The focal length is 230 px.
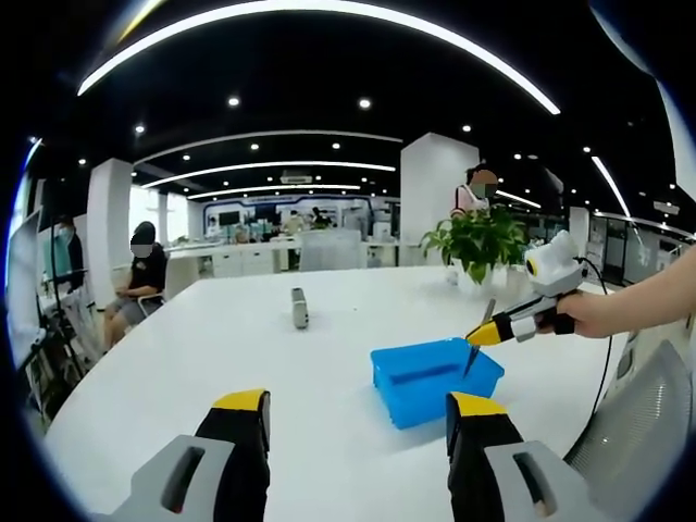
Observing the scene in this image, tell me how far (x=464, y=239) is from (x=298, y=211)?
482.2 centimetres

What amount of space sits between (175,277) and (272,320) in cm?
297.6

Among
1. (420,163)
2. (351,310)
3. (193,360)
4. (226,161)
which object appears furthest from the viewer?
(226,161)

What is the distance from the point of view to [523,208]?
403.3 cm

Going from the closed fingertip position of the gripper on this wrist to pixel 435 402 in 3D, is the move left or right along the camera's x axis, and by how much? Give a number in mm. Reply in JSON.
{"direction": "right", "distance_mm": 85}

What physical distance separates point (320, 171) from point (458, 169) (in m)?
3.144

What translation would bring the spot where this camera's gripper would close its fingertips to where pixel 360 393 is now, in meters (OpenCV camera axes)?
(-0.004, 0.105, 0.197)

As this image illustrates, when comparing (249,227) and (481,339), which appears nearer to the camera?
(481,339)

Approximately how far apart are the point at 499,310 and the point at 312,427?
0.635 m

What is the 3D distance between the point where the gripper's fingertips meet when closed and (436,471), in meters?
0.170

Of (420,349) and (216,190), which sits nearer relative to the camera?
(420,349)

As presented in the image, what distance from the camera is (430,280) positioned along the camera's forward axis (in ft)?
3.299

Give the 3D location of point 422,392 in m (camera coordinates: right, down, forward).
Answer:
(0.092, 0.163, 0.307)

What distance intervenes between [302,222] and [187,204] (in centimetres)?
369.4

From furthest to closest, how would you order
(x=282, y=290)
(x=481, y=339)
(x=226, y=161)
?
(x=226, y=161), (x=282, y=290), (x=481, y=339)

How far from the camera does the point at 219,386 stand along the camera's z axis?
289 millimetres

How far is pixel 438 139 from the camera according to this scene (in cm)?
277.7

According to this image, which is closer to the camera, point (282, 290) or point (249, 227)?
point (282, 290)

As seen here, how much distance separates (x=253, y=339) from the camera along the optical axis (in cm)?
45.4

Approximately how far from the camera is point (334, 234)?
5.685 ft

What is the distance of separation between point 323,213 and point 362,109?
108.04 inches

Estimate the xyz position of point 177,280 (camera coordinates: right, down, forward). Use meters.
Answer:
(-2.563, -0.039, 2.462)

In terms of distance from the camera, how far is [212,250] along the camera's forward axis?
7.604 ft

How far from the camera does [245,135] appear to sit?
284.5 centimetres

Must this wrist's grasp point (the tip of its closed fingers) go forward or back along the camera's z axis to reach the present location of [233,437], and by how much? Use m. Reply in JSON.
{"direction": "back", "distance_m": 0.059}

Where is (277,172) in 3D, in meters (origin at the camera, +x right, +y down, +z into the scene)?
(-1.939, -2.577, 4.666)

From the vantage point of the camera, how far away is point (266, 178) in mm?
4746
